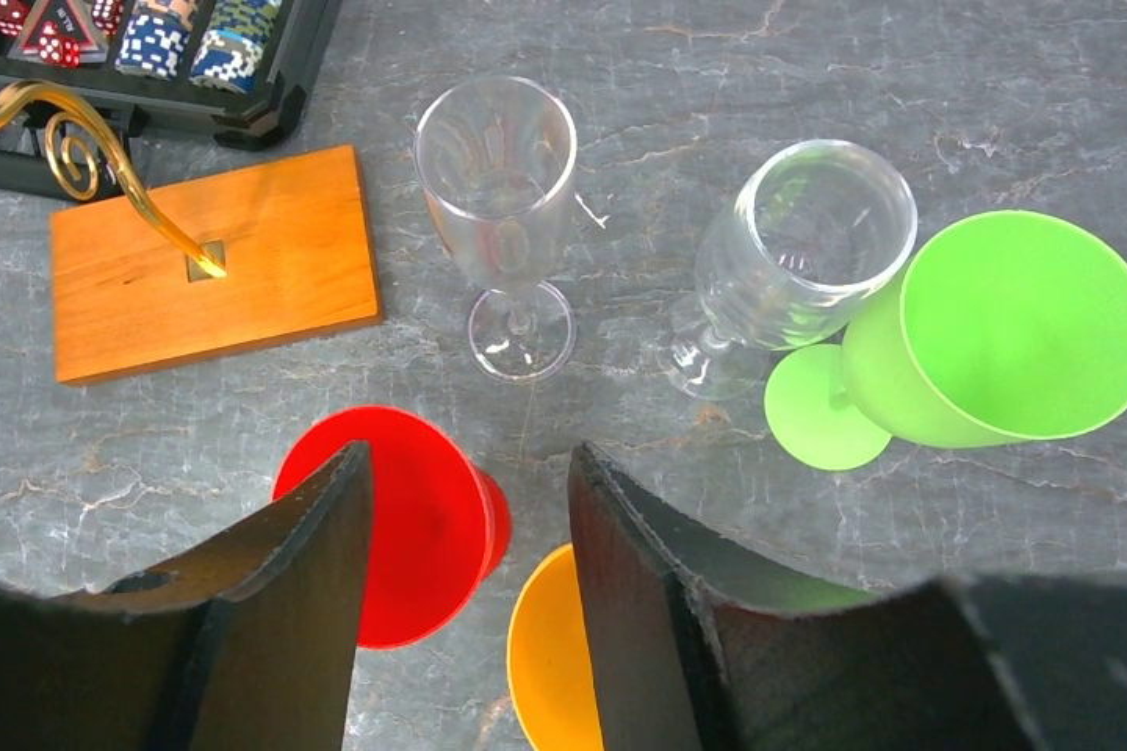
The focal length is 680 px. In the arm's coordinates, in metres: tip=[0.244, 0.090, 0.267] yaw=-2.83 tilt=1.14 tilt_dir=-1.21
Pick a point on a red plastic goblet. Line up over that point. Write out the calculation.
Red plastic goblet: at (435, 524)
Going straight down, the gripper lands at: (518, 512)
Gap right in the image ≈ -0.024 m
Gap up in the image ≈ -0.012 m
Image right, in the arm's axes = (cos(yaw), sin(yaw)) = (cos(-2.83), sin(-2.83)) = (-0.952, -0.307)
Image up, in the arm's axes = (-sin(yaw), cos(yaw)) = (0.307, -0.952)
Move = gap right × image right + gap up × image up = -0.024 × (-0.952, -0.307) + (-0.012) × (0.307, -0.952) = (0.019, 0.019) m
Goal = tip + move = (0.244, 0.090) + (0.019, 0.019) = (0.263, 0.109) m
Length of the move = √(0.019² + 0.019²) = 0.027 m
Lined up to begin with (within 0.02 m)? 0.027 ≥ 0.02, so no
